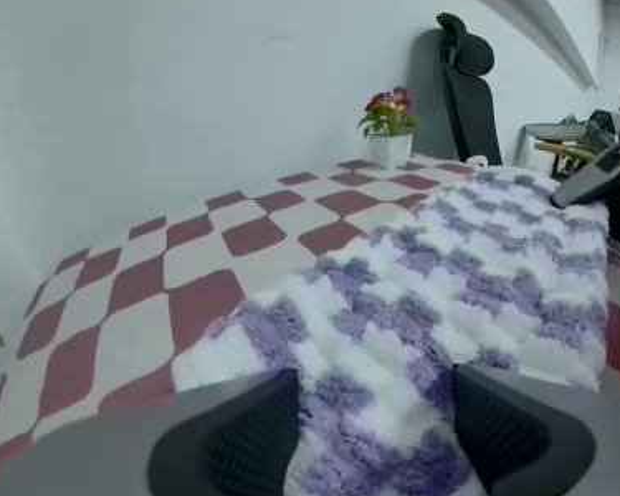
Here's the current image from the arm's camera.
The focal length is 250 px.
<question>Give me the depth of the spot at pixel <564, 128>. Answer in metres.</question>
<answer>0.781</answer>
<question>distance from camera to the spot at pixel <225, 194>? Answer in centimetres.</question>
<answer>46.7</answer>
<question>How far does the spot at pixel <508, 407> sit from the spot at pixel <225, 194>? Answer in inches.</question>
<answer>19.3</answer>
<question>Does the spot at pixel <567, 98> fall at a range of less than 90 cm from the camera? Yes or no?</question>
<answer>no</answer>
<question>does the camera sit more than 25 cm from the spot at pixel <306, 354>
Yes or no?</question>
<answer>no</answer>
